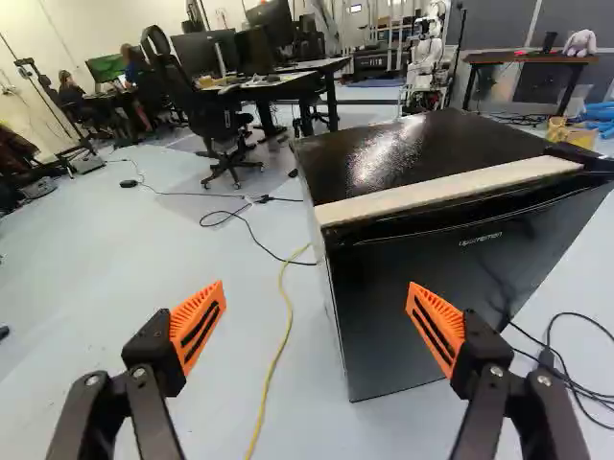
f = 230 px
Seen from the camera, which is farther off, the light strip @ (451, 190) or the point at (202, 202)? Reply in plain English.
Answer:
Of the light strip @ (451, 190) and the point at (202, 202), the one farther from the camera is the point at (202, 202).
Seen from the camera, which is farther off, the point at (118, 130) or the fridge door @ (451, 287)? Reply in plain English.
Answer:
Of the point at (118, 130) and the fridge door @ (451, 287), the one farther from the camera is the point at (118, 130).
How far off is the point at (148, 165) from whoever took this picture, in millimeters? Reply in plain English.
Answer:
Relative to the camera, the point at (148, 165) sits at a depth of 3109 millimeters.
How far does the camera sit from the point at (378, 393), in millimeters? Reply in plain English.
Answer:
The camera sees the point at (378, 393) at a depth of 762 millimeters.
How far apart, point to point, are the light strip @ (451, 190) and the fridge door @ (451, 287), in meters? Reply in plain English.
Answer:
The Euclidean distance from the light strip @ (451, 190) to the fridge door @ (451, 287) measures 0.190 meters.
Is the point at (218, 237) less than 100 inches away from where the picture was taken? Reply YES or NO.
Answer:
YES.
